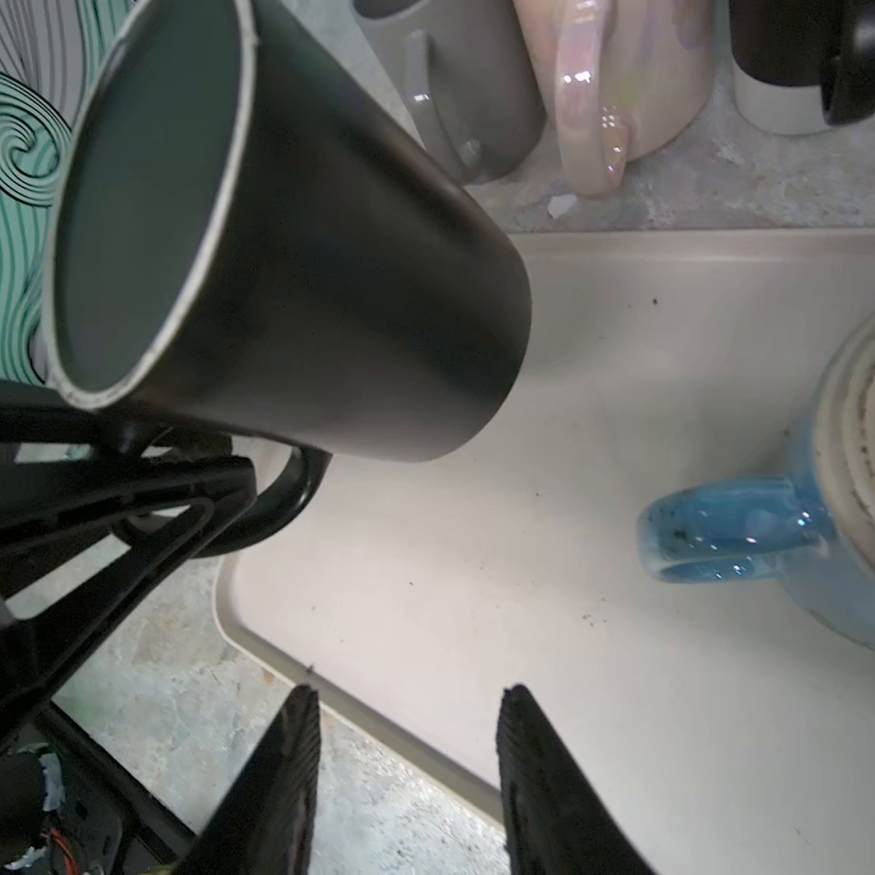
For reaching the dark grey mug at column 451, row 49, does the matte dark mug at column 286, row 289 go up or down in the picture? Answer in JSON. -> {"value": "up"}
Does the matte dark mug at column 286, row 289 show up to the right of the hand in the frame? Answer in JSON. -> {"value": false}
As seen in the frame, should the matte dark mug at column 286, row 289 be carried up or down to reach the black mug at column 816, row 52? Answer in JSON. -> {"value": "up"}
